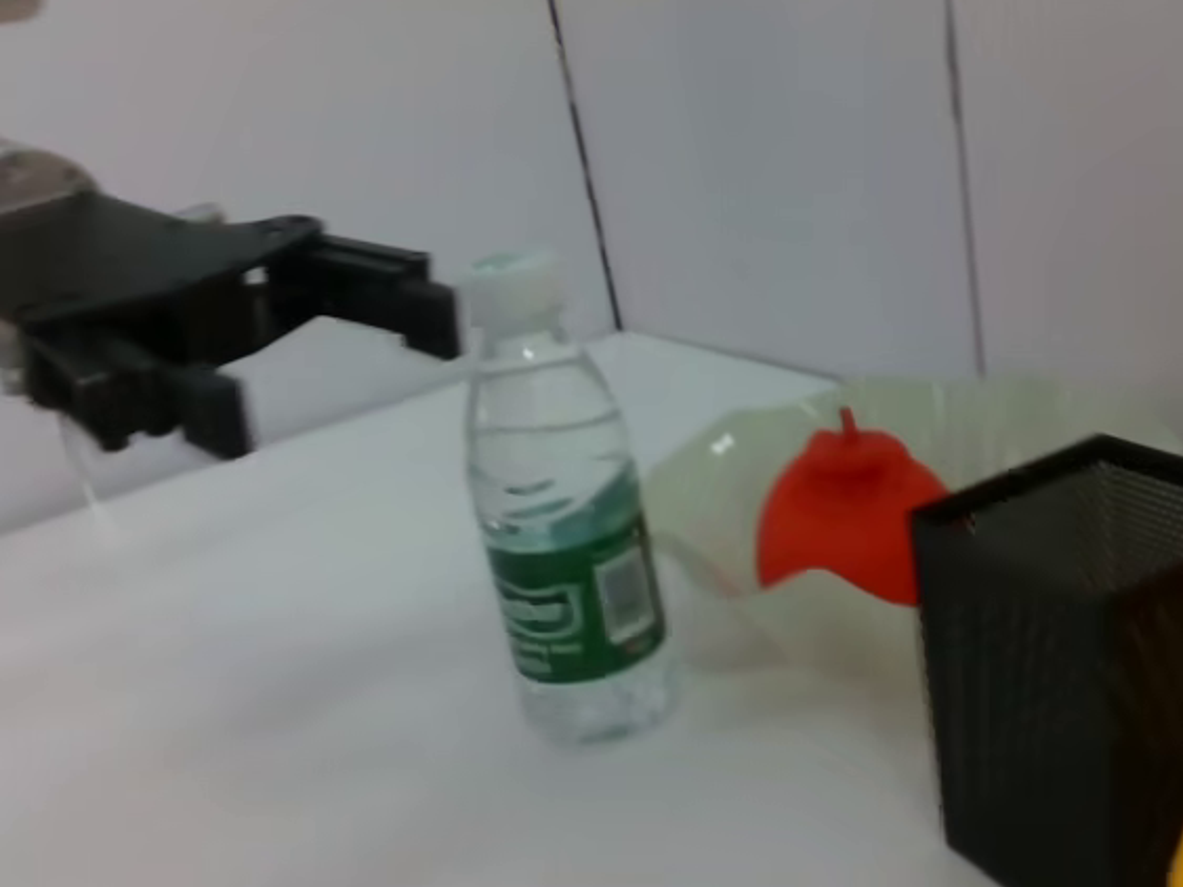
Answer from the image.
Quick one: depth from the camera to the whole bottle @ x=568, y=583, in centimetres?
43.8 centimetres.
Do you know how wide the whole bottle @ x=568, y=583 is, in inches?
2.3 inches.
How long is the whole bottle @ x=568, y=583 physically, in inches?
7.0 inches.
